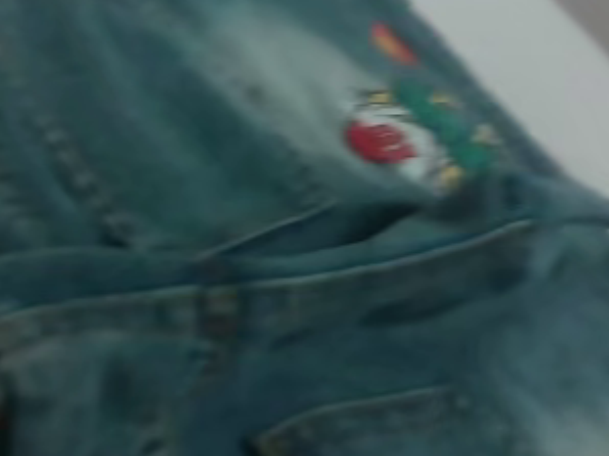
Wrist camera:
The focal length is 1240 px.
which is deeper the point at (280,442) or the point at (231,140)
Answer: point at (231,140)
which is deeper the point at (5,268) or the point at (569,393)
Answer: point at (569,393)
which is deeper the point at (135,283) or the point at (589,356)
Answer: point at (589,356)
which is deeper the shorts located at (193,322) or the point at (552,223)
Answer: point at (552,223)
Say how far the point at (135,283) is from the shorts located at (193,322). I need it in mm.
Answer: 18
